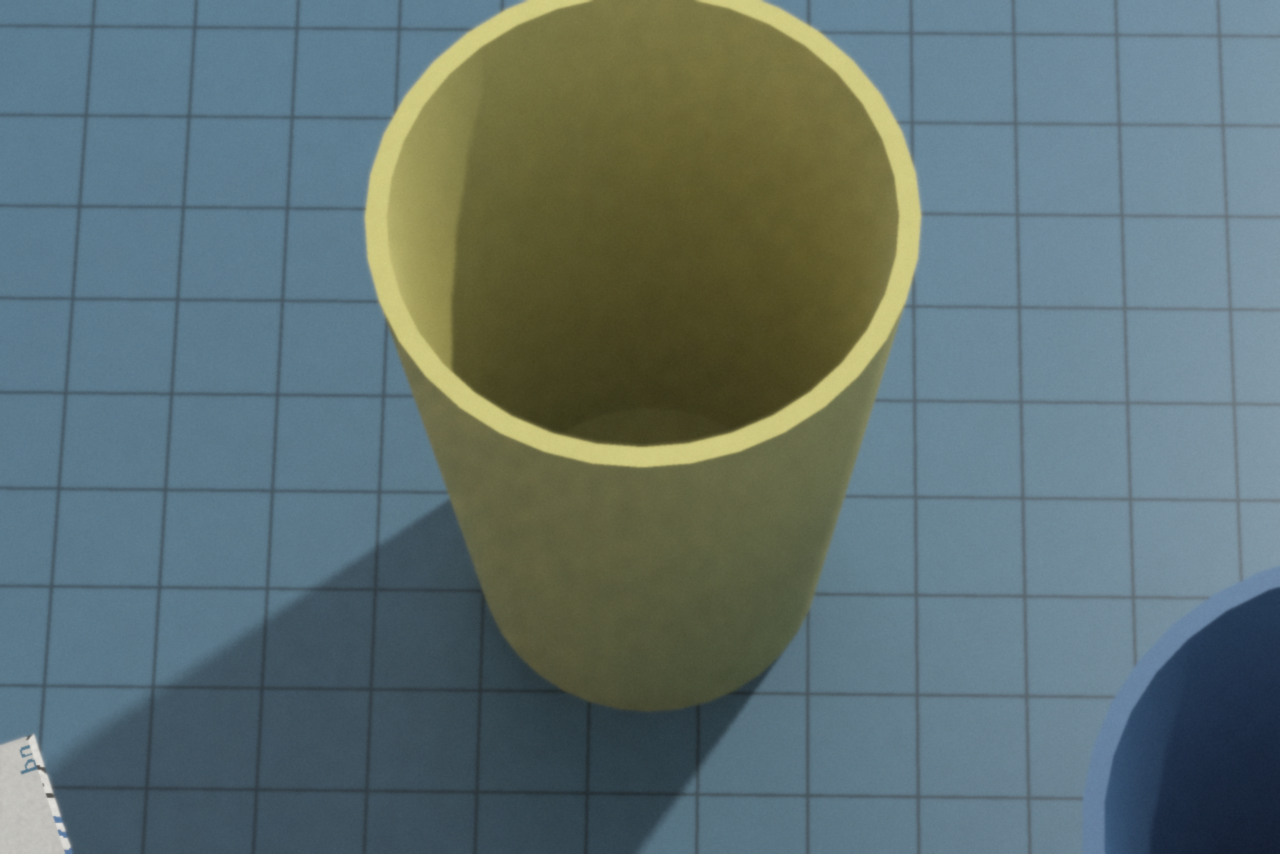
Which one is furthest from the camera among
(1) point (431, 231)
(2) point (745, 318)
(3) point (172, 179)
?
(3) point (172, 179)

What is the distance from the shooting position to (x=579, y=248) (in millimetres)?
765

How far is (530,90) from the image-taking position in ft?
2.38

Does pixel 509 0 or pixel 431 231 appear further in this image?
pixel 509 0

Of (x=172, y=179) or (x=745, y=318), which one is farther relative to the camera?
(x=172, y=179)

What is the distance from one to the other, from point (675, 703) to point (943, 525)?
5.3 centimetres

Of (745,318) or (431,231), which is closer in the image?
(431,231)

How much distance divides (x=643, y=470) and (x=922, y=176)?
0.528 ft

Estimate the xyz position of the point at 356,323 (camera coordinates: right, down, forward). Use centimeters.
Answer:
(-4.6, -1.7, 81.9)

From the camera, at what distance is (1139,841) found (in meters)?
0.73

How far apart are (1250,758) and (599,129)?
13.4 centimetres

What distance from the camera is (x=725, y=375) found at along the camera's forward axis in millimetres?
793

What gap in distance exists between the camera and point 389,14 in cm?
84.4

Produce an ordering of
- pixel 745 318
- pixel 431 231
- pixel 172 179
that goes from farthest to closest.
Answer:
pixel 172 179 > pixel 745 318 > pixel 431 231

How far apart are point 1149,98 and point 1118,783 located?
16.9 cm

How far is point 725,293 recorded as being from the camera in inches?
30.46

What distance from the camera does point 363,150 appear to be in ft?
2.73

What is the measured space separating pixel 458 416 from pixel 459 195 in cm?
5.2

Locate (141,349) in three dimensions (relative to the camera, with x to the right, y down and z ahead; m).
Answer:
(-0.081, -0.013, 0.817)

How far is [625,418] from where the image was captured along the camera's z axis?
80.6 cm

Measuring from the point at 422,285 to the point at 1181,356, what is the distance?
0.15m

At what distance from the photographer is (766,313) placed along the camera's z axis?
2.531 ft

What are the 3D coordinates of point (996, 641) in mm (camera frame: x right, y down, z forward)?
(56, 34, 793)
